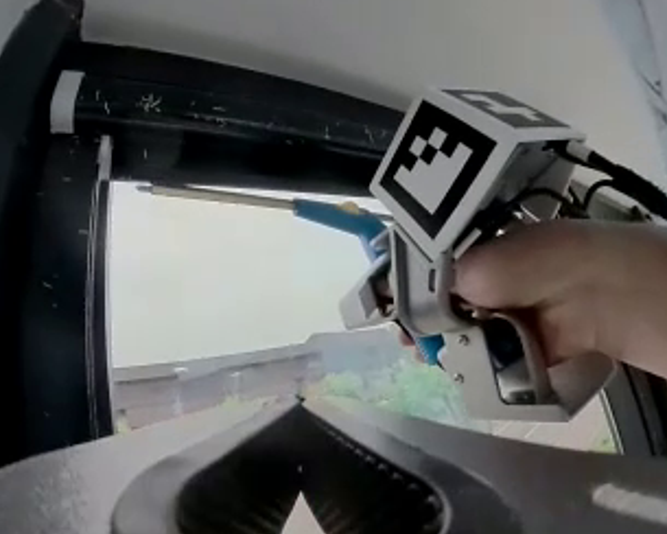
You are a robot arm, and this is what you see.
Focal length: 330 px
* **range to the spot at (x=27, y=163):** 12.3 cm
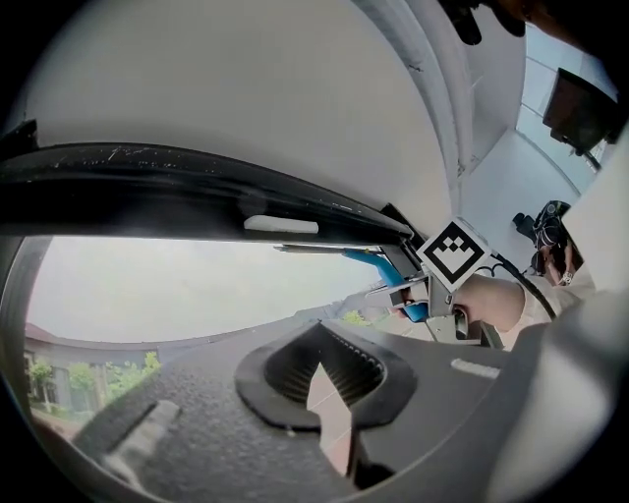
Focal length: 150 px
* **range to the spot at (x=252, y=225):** 11.2 cm
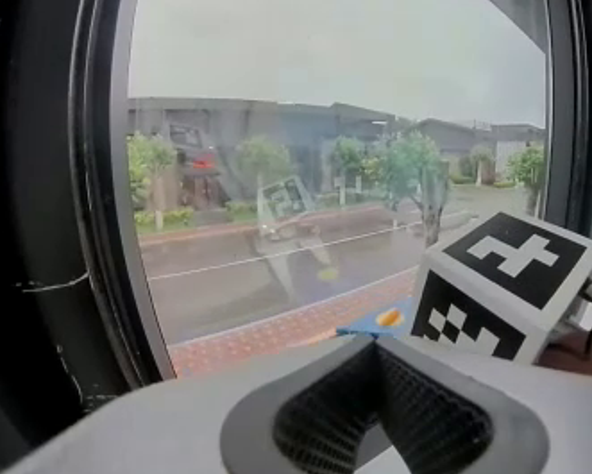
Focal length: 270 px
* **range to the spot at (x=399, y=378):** 8.5 cm
